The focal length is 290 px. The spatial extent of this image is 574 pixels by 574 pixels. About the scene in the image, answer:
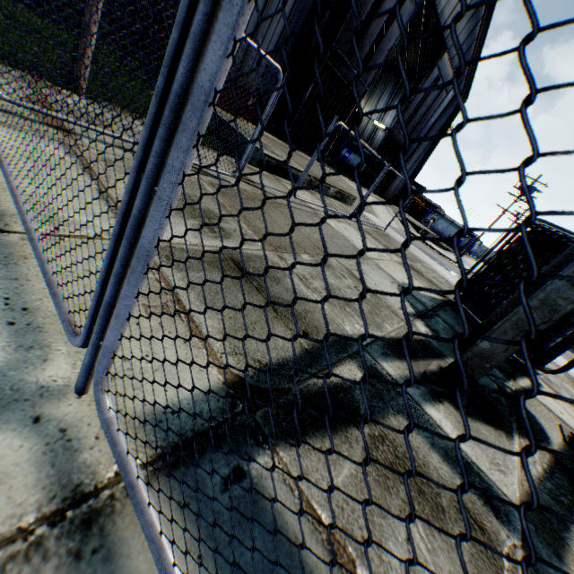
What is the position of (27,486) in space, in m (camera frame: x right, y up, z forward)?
(-1.01, -0.78, 1.12)

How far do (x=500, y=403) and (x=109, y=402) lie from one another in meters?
5.32

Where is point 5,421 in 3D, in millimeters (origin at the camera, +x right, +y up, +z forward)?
(-1207, -576, 1232)

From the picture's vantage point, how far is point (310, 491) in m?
1.71

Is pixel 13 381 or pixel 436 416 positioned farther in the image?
pixel 436 416

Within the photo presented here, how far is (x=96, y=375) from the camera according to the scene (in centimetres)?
129

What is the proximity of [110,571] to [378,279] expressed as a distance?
19.6ft

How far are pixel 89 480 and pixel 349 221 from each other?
10137mm

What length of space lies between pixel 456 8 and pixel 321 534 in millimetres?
27704

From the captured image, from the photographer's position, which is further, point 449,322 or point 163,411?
point 449,322

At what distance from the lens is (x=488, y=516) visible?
7.71ft

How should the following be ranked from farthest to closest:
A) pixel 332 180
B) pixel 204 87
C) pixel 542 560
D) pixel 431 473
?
1. pixel 332 180
2. pixel 431 473
3. pixel 204 87
4. pixel 542 560

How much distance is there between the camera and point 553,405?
19.2ft

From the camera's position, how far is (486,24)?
2119cm

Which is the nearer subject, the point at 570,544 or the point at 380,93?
the point at 570,544

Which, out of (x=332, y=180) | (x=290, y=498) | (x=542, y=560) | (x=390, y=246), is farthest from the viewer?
(x=332, y=180)

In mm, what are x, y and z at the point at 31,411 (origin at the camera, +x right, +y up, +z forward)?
(-1161, -565, 1306)

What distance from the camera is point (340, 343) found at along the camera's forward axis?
3.24 m

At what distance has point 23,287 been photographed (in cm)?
175

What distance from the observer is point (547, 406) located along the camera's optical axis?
558 centimetres

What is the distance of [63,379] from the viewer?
147cm

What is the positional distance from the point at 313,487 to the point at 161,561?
969 millimetres

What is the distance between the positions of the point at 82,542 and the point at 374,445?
1.92 metres
